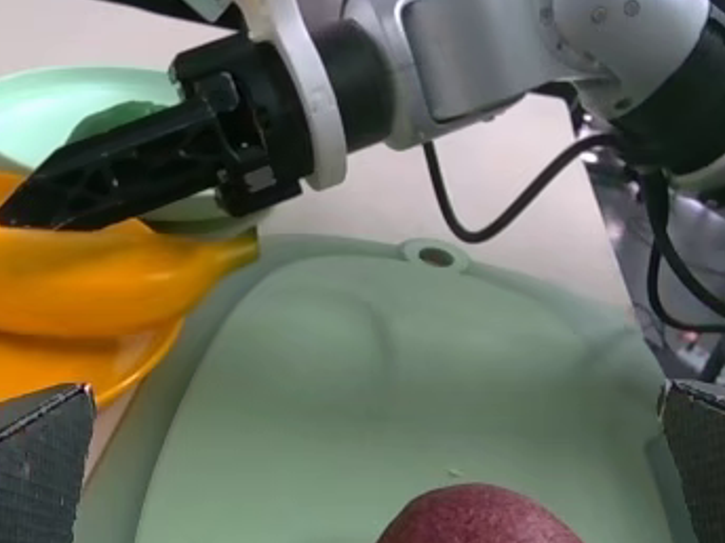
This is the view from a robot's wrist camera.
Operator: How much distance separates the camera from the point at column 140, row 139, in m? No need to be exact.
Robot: around 0.27 meters
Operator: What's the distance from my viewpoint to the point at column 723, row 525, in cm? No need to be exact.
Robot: around 9 centimeters
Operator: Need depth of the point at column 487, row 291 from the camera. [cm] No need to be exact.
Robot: around 41 centimeters
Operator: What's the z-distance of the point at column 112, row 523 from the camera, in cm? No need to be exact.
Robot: around 23 centimeters
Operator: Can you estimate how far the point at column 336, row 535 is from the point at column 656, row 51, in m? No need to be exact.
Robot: around 0.20 meters
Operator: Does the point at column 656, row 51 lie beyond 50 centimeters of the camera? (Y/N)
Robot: N
